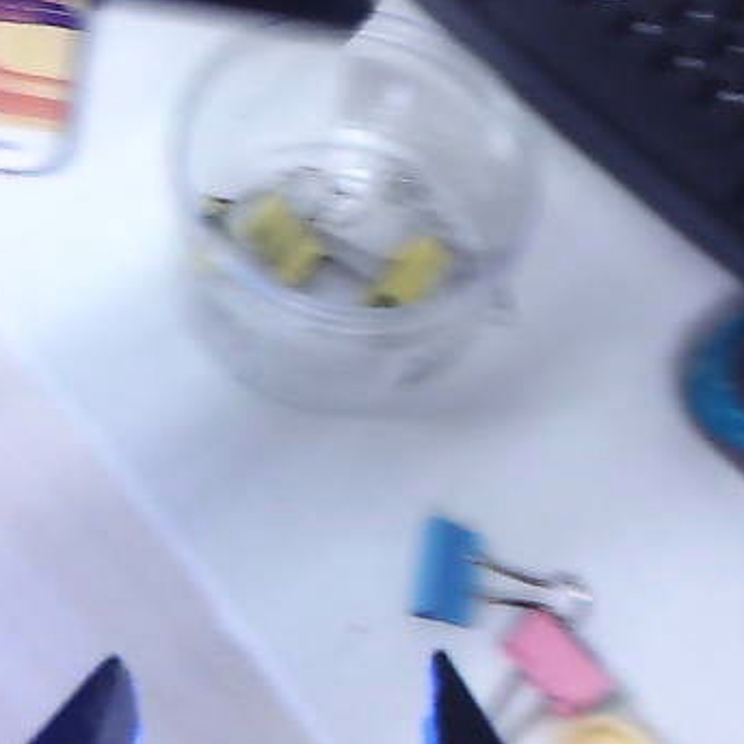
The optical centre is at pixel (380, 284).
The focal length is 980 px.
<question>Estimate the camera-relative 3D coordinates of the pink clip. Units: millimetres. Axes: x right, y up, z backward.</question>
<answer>[47, -101, -262]</answer>
